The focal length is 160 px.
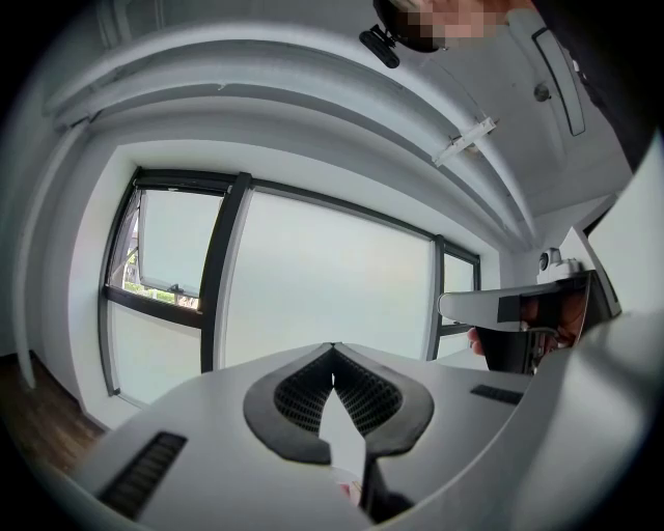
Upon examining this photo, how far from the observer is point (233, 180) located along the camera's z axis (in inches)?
31.25

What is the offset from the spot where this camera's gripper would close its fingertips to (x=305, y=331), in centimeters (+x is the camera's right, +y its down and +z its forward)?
(-16.7, 33.8, 79.8)

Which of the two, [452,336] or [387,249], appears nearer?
[387,249]

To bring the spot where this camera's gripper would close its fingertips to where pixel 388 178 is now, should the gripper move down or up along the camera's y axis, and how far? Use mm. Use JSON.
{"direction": "up", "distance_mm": 571}

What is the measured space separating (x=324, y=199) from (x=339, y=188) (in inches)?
5.58

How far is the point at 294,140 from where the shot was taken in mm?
656

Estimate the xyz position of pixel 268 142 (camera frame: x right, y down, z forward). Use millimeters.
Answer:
(-308, -606, 614)

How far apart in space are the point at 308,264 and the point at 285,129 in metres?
0.781

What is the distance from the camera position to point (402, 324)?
114.6 centimetres

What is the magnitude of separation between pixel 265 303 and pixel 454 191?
154.9 cm

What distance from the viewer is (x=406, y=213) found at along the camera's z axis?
1.019 m

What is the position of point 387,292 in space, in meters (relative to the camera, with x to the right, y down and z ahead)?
(0.414, 0.193, 1.124)

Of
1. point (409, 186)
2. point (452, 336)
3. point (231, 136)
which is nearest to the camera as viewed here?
point (231, 136)

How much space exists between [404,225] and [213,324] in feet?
4.684

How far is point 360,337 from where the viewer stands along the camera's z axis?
3.345 ft

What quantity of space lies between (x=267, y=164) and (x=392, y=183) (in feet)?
2.326

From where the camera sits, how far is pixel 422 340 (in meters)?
1.212

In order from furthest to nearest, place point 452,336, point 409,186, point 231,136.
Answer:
point 452,336
point 409,186
point 231,136

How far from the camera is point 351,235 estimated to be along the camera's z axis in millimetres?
1073

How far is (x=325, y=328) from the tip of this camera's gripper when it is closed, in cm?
90.3

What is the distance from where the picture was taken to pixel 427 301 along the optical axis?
126.4 centimetres

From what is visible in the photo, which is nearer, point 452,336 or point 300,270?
point 300,270

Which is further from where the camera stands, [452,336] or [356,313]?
[452,336]

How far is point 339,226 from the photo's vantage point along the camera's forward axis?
1.054m

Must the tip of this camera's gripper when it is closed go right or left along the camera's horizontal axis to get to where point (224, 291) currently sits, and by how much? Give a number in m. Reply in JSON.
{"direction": "left", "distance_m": 0.593}

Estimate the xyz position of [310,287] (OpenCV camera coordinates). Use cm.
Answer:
(-12.9, 12.7, 94.8)

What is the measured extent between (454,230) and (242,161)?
1.586m
